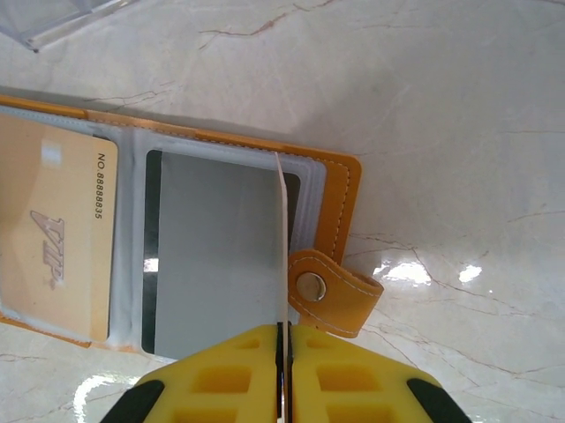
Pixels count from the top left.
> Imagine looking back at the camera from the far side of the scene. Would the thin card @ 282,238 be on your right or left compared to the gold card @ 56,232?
left
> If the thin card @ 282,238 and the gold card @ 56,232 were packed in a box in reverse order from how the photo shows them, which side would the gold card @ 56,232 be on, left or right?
right
